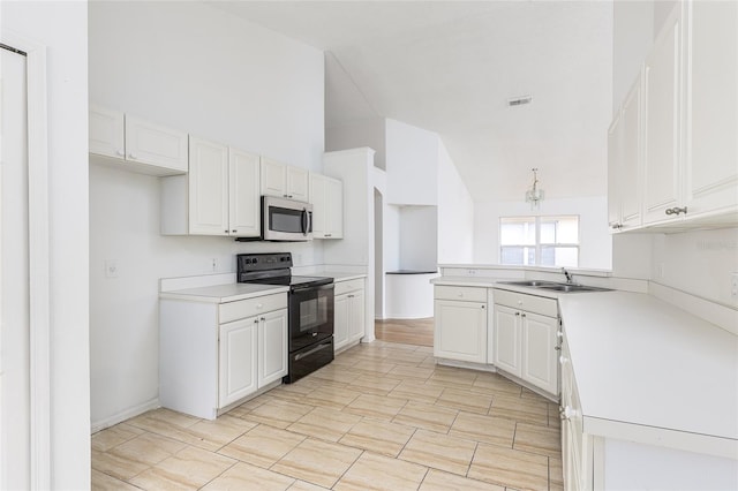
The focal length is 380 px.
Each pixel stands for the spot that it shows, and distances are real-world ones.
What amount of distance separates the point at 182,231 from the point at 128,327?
31.2 inches

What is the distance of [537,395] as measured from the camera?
3.17m

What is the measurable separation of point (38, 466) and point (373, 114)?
593 cm

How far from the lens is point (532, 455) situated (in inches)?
89.6

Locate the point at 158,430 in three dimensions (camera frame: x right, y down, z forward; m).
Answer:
(-1.44, 1.27, 2.62)

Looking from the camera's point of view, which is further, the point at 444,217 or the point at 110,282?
the point at 444,217

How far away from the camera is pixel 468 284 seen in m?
3.76

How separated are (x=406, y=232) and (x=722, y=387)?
6196 millimetres

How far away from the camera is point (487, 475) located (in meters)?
2.09

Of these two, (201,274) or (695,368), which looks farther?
(201,274)

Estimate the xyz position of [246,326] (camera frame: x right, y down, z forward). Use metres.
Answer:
(-0.96, 0.64, 2.99)

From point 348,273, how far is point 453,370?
5.78 feet

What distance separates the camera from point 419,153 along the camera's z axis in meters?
6.72

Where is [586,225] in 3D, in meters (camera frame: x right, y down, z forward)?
(4.89, -0.45, 8.61)

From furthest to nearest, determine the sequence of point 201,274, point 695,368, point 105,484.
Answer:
point 201,274, point 105,484, point 695,368

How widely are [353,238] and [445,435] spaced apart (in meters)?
2.90

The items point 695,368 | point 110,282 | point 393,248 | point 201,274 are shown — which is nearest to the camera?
point 695,368

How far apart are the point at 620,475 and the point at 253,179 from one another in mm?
3307

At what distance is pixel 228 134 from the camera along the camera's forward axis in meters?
3.67

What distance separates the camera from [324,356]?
3977 mm

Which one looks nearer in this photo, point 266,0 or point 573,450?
point 573,450

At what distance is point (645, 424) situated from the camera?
0.84 metres

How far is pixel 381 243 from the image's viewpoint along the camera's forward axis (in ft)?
21.1
